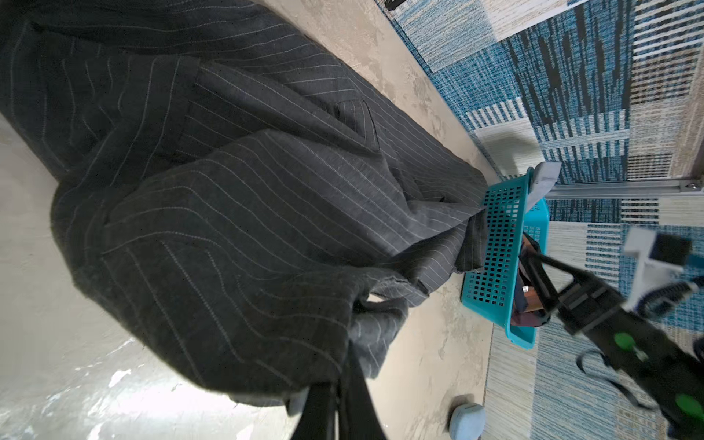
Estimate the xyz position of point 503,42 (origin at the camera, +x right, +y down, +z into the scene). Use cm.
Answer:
(27.0, -26.0, 40.1)

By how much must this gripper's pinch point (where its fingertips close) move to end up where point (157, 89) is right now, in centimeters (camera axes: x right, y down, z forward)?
(-11.7, -12.6, 6.5)

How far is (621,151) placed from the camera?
544mm

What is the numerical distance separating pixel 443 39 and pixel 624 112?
367 mm

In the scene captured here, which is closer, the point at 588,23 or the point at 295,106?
the point at 295,106

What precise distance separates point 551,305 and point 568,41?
36.9 centimetres

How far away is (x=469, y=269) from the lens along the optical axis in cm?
47.3

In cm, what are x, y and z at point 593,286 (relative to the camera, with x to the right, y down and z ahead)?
(30.2, 8.2, 29.1)

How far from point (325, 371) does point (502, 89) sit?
0.589 metres

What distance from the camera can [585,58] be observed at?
39.1 centimetres

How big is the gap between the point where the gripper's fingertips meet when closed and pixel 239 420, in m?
0.225

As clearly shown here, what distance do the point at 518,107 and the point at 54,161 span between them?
679 millimetres

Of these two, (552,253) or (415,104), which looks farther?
(552,253)

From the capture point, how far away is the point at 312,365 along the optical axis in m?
0.080

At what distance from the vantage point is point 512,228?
51.9 centimetres

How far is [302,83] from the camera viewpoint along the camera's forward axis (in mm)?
250

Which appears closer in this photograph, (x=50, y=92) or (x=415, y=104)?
(x=50, y=92)

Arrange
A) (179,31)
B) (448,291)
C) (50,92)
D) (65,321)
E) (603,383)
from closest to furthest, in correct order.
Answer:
(50,92)
(65,321)
(179,31)
(448,291)
(603,383)

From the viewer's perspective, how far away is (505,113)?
21.20 inches

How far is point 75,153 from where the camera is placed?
14.4 centimetres

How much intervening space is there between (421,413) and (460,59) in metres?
0.623

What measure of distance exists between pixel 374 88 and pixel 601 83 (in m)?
0.408

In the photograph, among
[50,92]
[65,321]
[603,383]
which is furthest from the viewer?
[603,383]

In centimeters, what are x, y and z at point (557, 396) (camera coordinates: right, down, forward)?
(55.0, 43.1, 61.6)

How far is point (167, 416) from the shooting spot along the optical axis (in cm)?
20.4

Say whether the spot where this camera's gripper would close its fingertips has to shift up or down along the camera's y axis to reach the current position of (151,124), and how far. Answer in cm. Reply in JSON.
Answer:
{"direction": "up", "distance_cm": 10.5}

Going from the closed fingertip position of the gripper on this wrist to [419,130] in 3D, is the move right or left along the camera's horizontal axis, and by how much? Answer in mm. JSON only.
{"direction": "right", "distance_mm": 136}
